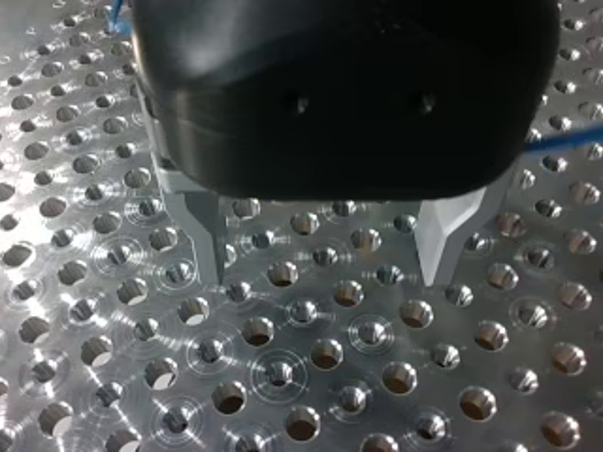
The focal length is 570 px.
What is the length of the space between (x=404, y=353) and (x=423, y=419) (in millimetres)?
18

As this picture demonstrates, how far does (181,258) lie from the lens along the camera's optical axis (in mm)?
174

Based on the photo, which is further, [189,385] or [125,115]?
[125,115]

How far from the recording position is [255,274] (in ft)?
0.561

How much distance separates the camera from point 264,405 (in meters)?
0.147

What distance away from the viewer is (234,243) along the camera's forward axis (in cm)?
17.7

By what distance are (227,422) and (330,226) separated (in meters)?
0.068

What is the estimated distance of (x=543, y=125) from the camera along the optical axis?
8.08 inches

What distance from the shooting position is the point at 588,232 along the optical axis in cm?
17.8

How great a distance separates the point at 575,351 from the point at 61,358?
14.0 cm

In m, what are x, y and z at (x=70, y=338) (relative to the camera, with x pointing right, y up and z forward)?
(-0.065, -0.032, 0.159)

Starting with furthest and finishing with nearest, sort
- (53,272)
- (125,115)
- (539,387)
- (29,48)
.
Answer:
(29,48) > (125,115) > (53,272) > (539,387)

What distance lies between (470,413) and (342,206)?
2.87 inches

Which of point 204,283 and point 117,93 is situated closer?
point 204,283

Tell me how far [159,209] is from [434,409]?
10.4cm

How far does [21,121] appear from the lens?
0.695 feet

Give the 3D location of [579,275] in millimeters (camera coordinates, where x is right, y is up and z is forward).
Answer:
(80, -15, 169)

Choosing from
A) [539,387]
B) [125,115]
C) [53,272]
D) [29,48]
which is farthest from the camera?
[29,48]

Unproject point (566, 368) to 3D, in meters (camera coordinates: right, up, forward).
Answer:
(0.071, -0.038, 0.155)

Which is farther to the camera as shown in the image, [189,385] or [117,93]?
[117,93]

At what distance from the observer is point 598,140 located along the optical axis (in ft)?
0.657

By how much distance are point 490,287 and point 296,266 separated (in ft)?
0.185

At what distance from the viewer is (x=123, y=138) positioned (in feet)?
0.674
